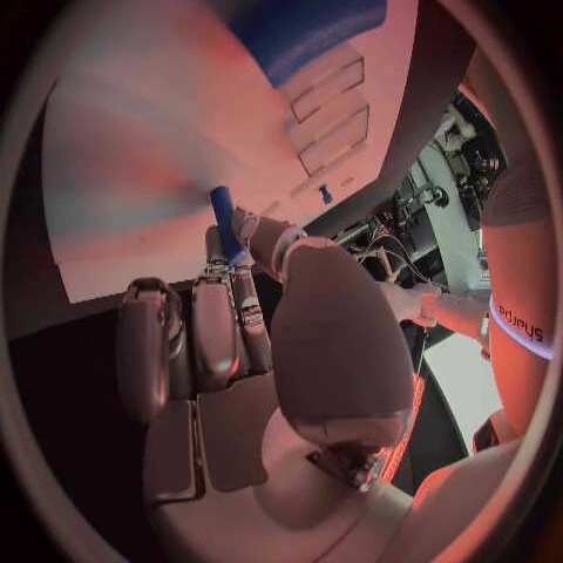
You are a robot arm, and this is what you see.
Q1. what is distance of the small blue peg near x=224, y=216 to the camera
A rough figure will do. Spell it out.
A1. One hundred thirteen millimetres.

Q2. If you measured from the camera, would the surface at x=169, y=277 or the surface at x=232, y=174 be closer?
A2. The surface at x=232, y=174.

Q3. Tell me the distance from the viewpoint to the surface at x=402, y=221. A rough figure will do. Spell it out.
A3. Five hundred thirty-one millimetres.

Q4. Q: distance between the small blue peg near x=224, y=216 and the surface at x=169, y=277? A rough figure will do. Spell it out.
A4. One hundred seventy-one millimetres.

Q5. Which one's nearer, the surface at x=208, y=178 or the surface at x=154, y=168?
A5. The surface at x=154, y=168.

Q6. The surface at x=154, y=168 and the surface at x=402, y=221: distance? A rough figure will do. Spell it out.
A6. Seven hundred seventy-five millimetres.

